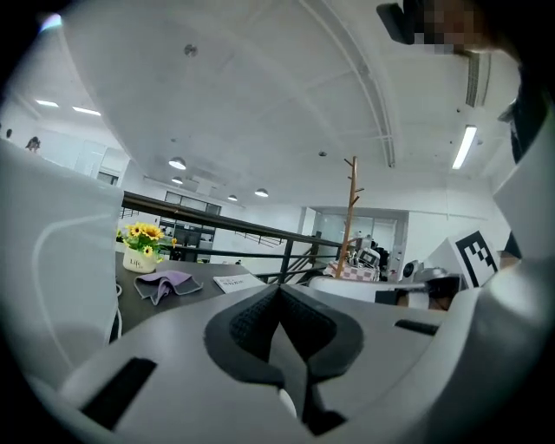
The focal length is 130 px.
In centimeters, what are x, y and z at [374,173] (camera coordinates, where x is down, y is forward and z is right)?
(-139.0, 311.0, 277.0)

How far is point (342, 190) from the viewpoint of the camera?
3.698 m

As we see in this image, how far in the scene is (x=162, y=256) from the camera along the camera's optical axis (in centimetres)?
36.9

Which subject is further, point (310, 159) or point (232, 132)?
point (310, 159)

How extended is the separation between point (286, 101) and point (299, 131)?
84.1cm

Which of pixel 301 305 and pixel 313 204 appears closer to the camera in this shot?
pixel 301 305

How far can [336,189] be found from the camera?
3.805 m

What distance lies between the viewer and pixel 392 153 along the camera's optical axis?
2335 millimetres

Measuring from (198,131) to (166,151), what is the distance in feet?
5.956

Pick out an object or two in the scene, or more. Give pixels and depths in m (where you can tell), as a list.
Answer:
- flower pot (138,255)
- wooden coat stand (350,213): 0.854 m
- purple cloth (165,282): 0.270 m

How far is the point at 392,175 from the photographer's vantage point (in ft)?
9.108

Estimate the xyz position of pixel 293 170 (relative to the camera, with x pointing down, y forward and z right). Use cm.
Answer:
(-177.1, 432.5, 57.5)

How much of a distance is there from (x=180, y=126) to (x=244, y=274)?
4272 millimetres

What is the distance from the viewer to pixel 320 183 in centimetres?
407.8

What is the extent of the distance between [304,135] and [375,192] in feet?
7.933

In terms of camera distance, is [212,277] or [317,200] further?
[317,200]

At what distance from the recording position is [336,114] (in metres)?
2.074

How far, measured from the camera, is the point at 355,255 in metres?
1.808
